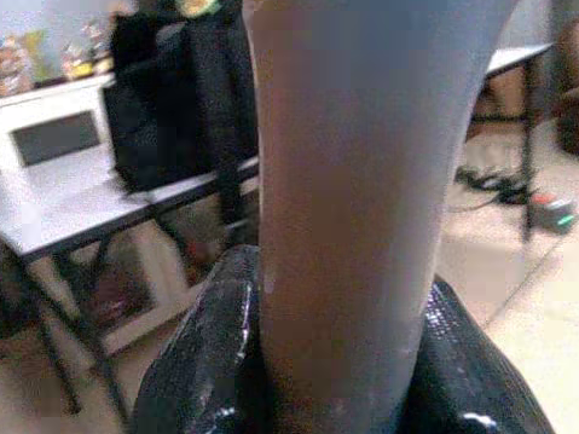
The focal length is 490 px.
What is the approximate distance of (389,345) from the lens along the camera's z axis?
0.187 ft

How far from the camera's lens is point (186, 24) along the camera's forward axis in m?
0.69

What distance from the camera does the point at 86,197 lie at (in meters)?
0.82

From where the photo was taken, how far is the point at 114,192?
2.670 feet

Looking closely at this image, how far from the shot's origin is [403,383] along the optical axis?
6.0 centimetres

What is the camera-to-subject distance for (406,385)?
6.1 centimetres

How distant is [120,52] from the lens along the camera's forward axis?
769 millimetres

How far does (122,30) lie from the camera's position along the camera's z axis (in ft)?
2.45

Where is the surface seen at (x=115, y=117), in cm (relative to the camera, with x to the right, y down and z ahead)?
(-26.7, -15.1, 75.3)

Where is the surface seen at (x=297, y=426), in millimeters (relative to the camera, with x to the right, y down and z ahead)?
(1, 27, 63)

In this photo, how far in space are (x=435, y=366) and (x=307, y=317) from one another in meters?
0.02

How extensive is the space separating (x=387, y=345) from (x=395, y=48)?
33 mm

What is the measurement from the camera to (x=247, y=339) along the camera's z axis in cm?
6.2

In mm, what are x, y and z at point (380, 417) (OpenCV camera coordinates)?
(11, 25, 61)

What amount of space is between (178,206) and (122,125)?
0.492ft
